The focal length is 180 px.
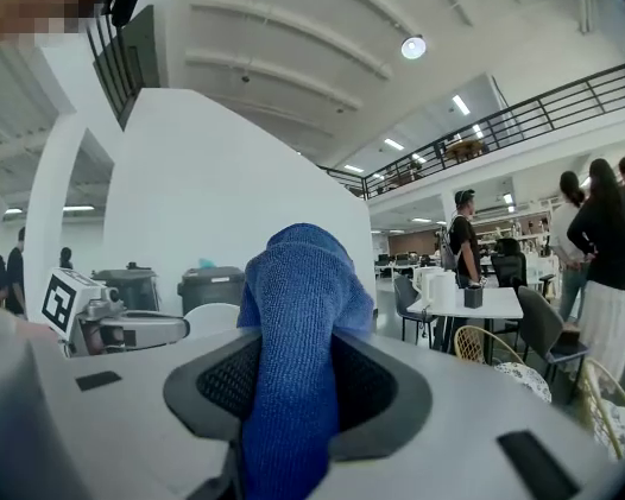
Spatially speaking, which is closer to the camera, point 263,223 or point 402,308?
point 402,308

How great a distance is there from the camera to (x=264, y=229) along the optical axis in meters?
2.204

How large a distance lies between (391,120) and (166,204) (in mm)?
6097

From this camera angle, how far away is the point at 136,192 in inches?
55.55

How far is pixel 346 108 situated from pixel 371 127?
3.644 ft

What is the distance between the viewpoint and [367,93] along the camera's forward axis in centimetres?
458.7

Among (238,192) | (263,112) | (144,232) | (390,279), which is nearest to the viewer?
(144,232)

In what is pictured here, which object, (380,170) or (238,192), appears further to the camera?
(380,170)

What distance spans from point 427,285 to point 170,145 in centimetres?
294.6

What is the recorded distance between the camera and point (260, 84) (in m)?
3.937

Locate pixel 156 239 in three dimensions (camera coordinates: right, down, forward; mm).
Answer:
(-1654, -91, 1516)

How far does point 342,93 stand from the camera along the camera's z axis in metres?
4.626

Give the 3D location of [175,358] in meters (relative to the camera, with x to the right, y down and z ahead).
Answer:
(-0.059, 0.049, 0.061)

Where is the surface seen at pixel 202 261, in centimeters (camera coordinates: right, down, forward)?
(-98.1, 11.8, 144.6)

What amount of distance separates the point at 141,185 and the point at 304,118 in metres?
5.923

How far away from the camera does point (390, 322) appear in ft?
8.999

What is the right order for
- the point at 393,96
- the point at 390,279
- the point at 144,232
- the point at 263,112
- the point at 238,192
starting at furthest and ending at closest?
the point at 390,279 > the point at 263,112 > the point at 393,96 > the point at 238,192 > the point at 144,232

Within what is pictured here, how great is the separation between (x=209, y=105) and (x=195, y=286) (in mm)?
2567

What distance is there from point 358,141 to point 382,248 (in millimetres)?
4782

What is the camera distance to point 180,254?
1648 millimetres

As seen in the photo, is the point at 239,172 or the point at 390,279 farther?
the point at 390,279

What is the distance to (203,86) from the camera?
3.473 metres

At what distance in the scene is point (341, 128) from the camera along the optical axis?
609.7 centimetres
